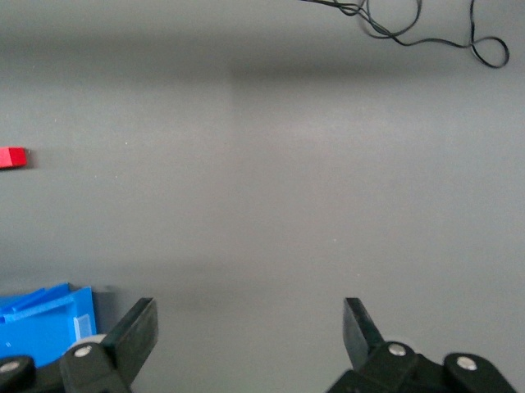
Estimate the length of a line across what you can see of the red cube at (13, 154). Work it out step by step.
True span ≈ 3.8 cm
Endpoints: (13, 146), (13, 167)
Span in the image = 167 - 146 = 21 px
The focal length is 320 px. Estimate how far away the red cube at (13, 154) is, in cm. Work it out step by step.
Depth = focal length × true span / span in the image = 320 × 3.8 / 21 = 57.9 cm
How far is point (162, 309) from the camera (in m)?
0.651
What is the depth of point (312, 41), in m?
0.594
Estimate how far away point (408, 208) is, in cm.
61.8
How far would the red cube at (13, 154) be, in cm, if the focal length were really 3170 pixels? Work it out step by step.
Depth = focal length × true span / span in the image = 3170 × 3.8 / 21 = 573.6 cm
